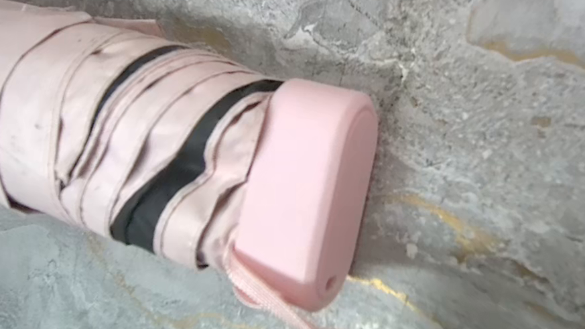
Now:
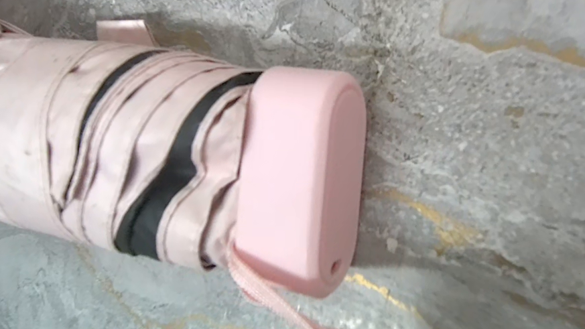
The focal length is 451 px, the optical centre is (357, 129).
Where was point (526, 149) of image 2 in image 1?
[552, 160]
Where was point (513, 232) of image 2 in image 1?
[536, 242]
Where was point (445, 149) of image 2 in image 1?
[469, 157]
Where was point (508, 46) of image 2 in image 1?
[537, 55]
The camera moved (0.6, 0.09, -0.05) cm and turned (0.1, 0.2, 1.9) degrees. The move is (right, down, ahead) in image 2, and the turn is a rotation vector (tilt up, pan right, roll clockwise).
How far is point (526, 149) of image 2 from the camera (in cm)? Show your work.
Match in image 1: (552, 160)
Lens distortion: small
Without the rotation = (552, 160) rotated by (-0.1, -0.2, -1.9) degrees = (551, 154)
Disparity in x = 551 − 526 = 25 px
Pixels from centre = 551 − 357 = 194 px
Depth = (focal length × move right − pixels from centre × move ahead) / disparity = (451 × 0.6 − 194 × (-0.05)) / 25 = (270.6 − (-9.7)) / 25 = 280.3 / 25 = 11.2 cm
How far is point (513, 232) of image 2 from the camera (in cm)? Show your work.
Match in image 1: (536, 242)
Lens distortion: small, but non-square pixels can throw off triangulation
Depth by eye ≈ 11.1 cm
